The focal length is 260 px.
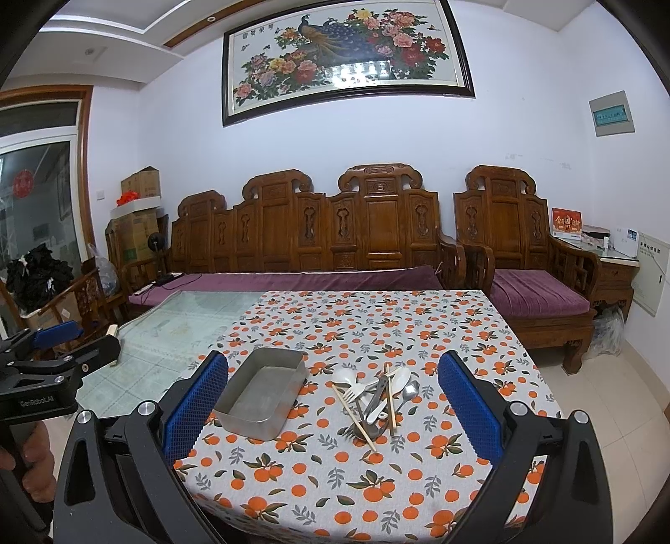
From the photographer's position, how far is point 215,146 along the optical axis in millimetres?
1661

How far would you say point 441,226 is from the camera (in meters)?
1.50

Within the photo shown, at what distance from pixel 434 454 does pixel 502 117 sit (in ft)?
6.08

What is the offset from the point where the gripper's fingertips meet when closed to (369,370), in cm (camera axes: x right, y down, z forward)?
(7.7, 15.3, 40.2)

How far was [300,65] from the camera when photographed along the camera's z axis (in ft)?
4.34

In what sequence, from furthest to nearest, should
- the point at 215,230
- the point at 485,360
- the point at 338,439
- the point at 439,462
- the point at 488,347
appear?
1. the point at 215,230
2. the point at 488,347
3. the point at 485,360
4. the point at 338,439
5. the point at 439,462

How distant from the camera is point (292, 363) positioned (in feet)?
1.79

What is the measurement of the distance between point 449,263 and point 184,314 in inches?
45.52

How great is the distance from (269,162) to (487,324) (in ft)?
5.35

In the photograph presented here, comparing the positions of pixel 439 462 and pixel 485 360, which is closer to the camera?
pixel 439 462

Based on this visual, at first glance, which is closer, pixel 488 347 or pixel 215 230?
pixel 488 347

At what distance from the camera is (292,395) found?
1.456ft

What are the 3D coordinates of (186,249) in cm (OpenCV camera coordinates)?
(-121.9, -27.7, 188.3)

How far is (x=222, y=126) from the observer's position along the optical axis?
159.5cm

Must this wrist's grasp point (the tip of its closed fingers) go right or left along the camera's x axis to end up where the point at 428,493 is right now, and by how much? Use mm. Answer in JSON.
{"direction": "right", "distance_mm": 128}

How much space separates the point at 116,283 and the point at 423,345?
2110 mm

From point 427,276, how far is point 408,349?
827 mm

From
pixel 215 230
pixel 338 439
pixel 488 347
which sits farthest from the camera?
pixel 215 230

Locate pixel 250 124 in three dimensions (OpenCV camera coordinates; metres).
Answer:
(-0.606, -1.150, 1.553)

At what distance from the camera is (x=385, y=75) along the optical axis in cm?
124.6

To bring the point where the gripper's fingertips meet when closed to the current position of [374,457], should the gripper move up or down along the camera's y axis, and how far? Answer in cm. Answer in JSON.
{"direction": "down", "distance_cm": 22.9}

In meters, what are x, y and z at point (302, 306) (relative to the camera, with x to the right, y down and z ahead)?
(-0.103, 0.083, 0.868)

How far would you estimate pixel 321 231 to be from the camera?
1.61m

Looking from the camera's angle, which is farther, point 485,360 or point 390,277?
point 390,277

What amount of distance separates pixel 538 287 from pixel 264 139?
191.9 cm

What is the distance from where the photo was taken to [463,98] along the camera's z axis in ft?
3.90

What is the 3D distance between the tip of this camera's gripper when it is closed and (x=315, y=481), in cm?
29.7
